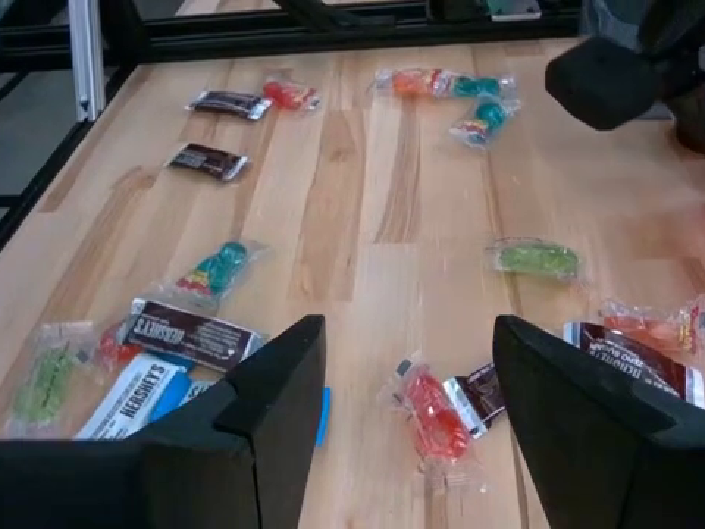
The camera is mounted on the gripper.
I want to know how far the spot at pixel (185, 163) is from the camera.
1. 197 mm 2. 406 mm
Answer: 2.
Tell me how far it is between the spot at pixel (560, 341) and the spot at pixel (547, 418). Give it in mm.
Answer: 16 mm.
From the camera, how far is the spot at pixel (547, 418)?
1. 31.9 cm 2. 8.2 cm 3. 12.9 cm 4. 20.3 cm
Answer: 2.
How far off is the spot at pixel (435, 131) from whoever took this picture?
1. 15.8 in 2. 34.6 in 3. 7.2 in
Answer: 1.
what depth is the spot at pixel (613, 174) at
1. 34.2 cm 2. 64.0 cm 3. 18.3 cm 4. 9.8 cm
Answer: 1.
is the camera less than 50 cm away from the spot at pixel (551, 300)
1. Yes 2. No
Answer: 1.
